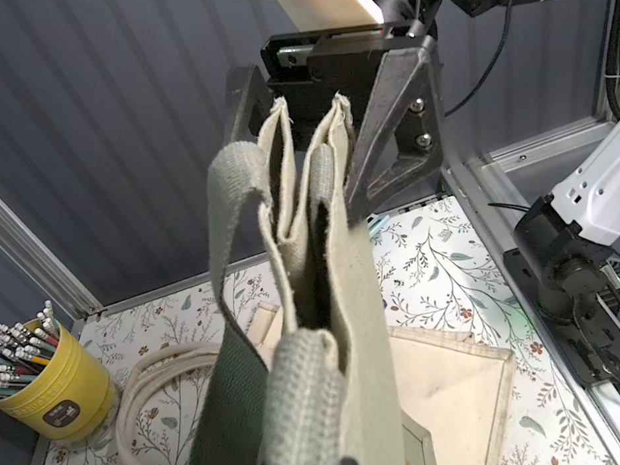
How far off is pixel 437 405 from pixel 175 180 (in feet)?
1.658

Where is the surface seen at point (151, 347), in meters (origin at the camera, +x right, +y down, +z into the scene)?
(-0.259, 0.175, 0.728)

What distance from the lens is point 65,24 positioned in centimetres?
56.8

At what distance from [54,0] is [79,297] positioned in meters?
0.498

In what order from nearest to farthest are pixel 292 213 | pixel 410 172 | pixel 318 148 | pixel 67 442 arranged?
pixel 292 213, pixel 318 148, pixel 410 172, pixel 67 442

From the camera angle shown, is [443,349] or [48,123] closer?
[443,349]

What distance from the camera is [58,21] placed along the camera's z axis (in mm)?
566

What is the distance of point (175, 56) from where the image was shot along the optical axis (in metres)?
0.612

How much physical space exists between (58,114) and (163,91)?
0.154 metres

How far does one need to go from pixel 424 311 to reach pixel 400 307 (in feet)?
0.110

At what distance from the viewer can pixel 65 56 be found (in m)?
0.592

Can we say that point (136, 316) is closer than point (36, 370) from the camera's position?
No

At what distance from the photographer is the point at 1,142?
653mm

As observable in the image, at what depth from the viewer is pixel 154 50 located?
603 mm

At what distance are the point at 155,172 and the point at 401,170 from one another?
1.893 ft

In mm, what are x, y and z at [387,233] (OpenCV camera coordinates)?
(129, 2, 741)

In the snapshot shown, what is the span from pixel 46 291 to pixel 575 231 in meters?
0.823

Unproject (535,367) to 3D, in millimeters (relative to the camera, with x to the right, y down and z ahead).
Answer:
(266, 149, 530)

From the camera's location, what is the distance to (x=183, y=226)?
2.611ft

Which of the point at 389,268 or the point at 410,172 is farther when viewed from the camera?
the point at 389,268

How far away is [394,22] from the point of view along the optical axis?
0.233 m

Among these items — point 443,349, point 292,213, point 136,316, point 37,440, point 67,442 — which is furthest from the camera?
point 136,316

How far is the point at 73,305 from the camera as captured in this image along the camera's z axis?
2.758 ft
